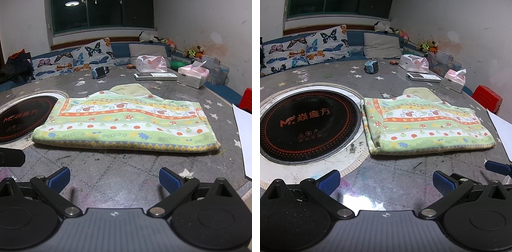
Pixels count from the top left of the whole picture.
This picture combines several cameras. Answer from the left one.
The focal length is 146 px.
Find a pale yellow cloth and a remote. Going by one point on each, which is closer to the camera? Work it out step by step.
Pale yellow cloth: at (130, 89), depth ~ 34.8 cm
Remote: at (155, 76), depth ~ 46.1 cm
Depths: 34.8 < 46.1
Closer: pale yellow cloth
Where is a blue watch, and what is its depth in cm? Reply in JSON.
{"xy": [100, 72], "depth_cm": 49.5}
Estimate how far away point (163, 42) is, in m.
2.01
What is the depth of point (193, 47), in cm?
161.3
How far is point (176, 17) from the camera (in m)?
1.74
